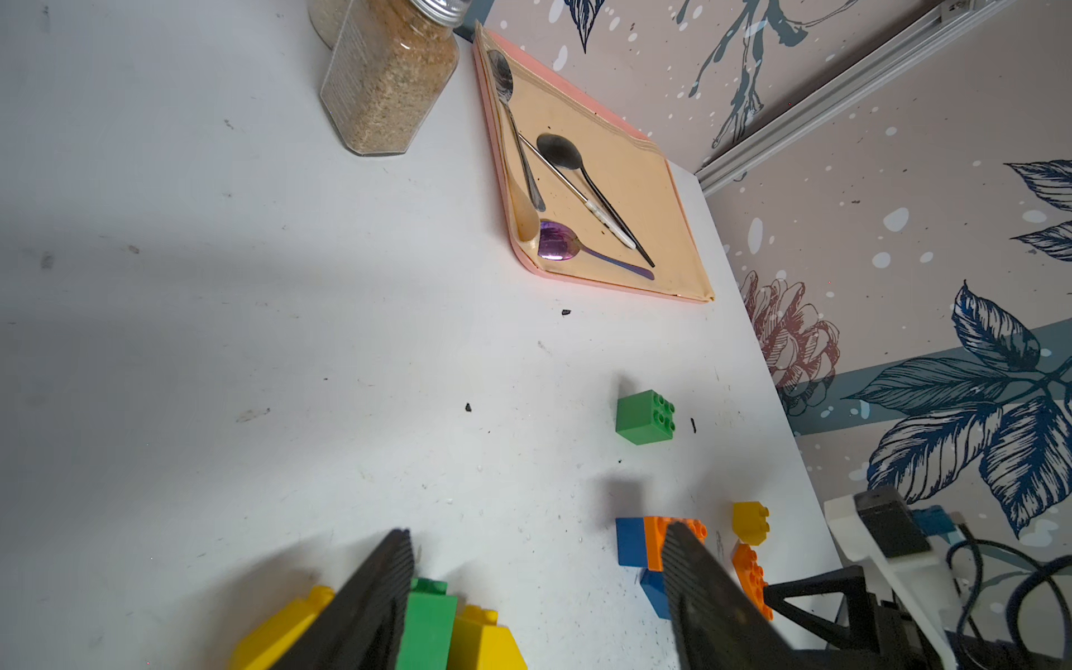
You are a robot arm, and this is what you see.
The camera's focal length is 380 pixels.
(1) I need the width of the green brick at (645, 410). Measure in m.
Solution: 0.049
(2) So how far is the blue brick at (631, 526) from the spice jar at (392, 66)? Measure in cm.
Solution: 33.2
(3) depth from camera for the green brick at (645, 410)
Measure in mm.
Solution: 329
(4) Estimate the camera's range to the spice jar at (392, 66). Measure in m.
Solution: 0.207
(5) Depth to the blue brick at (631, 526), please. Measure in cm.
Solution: 29.5
